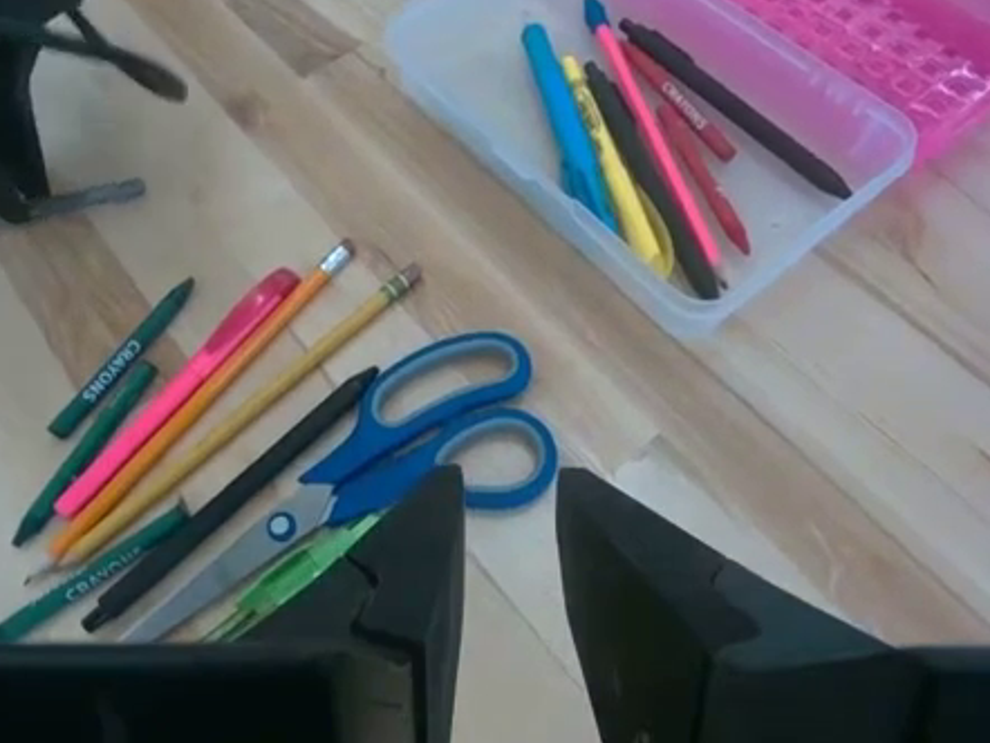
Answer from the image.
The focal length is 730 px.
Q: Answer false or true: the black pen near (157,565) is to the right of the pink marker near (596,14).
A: false
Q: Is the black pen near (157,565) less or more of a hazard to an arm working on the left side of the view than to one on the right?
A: more
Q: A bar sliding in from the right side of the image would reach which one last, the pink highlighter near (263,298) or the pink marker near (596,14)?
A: the pink highlighter
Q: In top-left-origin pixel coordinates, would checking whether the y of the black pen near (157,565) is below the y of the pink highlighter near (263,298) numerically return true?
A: no
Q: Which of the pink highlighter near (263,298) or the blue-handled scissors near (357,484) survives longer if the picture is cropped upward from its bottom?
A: the pink highlighter
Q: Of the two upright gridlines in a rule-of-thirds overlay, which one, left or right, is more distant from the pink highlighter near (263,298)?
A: right
